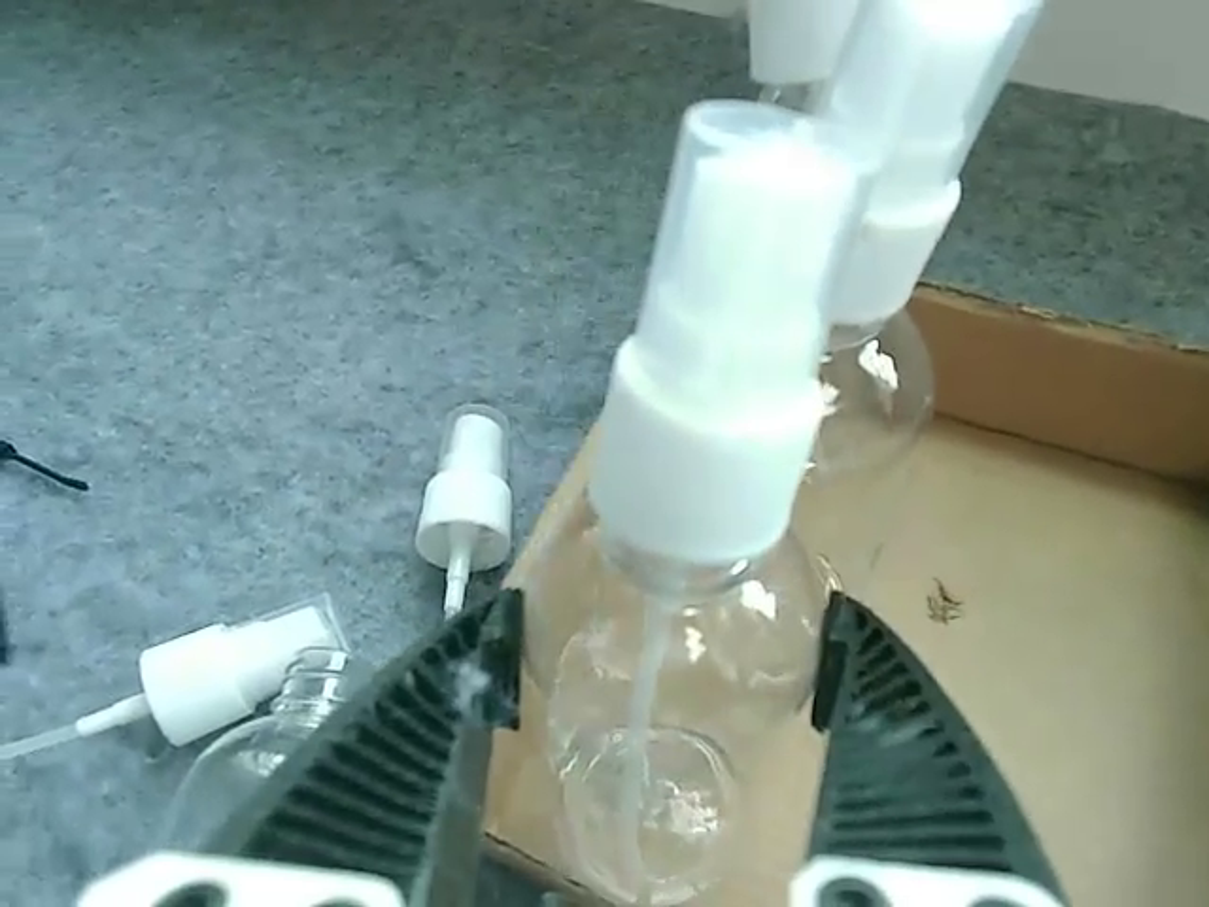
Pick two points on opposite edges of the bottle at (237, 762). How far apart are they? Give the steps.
True span: about 5.6 cm
Edges: (163, 838), (345, 654)
Apparent span = sqrt((345 - 163)^2 + (838 - 654)^2) = 259 px
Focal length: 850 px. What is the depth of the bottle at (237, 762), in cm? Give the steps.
Distance = focal length * true span / apparent span = 850 * 5.6 / 259 = 18.4 cm
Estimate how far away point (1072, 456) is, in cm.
22.6
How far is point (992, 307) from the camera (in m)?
0.210
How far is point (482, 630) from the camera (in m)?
0.106
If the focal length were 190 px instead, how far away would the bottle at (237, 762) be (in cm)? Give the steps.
Distance = focal length * true span / apparent span = 190 * 5.6 / 259 = 4.1 cm
